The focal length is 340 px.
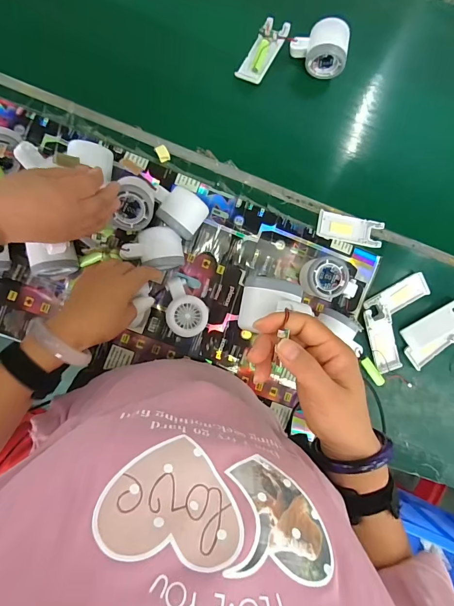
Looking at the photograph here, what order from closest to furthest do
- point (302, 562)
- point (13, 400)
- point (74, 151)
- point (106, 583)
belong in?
point (106, 583), point (302, 562), point (13, 400), point (74, 151)

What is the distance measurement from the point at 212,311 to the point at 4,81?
1.487ft

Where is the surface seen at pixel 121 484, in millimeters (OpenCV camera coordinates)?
(-57, 98, 185)

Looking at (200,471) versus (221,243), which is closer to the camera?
(200,471)

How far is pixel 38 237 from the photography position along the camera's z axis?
13.70 inches

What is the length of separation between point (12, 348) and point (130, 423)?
0.668 feet

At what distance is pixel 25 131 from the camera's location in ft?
1.598

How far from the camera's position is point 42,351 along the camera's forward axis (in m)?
0.349

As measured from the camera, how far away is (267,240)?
52.8 cm

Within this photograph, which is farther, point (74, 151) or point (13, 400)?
point (74, 151)

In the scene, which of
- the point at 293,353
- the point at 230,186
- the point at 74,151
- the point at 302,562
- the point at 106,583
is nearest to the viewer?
the point at 106,583

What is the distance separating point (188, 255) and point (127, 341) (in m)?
0.159

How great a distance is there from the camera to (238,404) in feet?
1.010

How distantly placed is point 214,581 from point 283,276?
0.421 metres

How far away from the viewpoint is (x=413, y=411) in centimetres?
55.3

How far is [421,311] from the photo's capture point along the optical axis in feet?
1.807

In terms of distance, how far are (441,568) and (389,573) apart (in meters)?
0.053

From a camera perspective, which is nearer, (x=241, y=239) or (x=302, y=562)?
(x=302, y=562)

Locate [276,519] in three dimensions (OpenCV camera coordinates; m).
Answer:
(0.028, 0.124, 0.197)

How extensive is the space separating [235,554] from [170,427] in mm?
82

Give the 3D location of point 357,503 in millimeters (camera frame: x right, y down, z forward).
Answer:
(112, 173, 296)

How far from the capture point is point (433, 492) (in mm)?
1195

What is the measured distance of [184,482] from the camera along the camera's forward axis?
200mm
